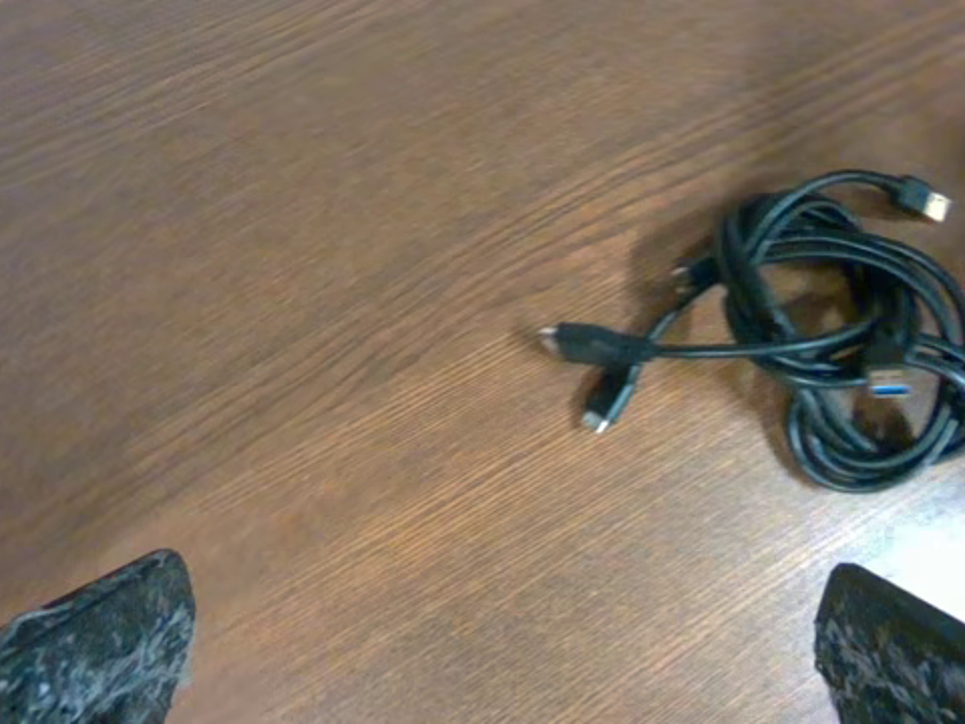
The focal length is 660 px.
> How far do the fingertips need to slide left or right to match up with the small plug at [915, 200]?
That's 19.4cm to the right.
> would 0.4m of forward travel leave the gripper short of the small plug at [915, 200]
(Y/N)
N
